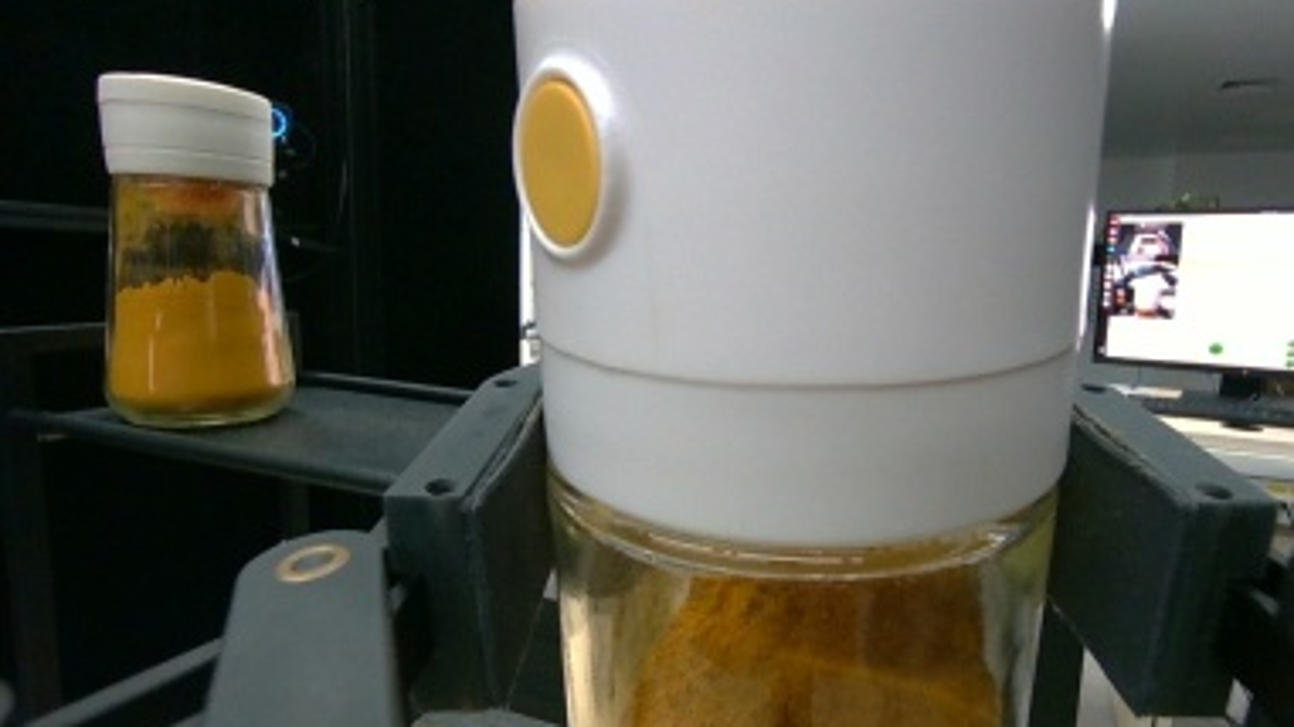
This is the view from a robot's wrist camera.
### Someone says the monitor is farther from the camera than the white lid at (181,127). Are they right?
yes

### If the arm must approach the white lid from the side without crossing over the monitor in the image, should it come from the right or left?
left

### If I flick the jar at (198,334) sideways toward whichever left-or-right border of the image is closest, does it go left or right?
left

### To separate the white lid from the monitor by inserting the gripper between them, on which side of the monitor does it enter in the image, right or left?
left

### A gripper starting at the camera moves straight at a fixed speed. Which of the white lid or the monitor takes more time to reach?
the monitor

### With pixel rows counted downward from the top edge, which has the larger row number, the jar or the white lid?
the jar

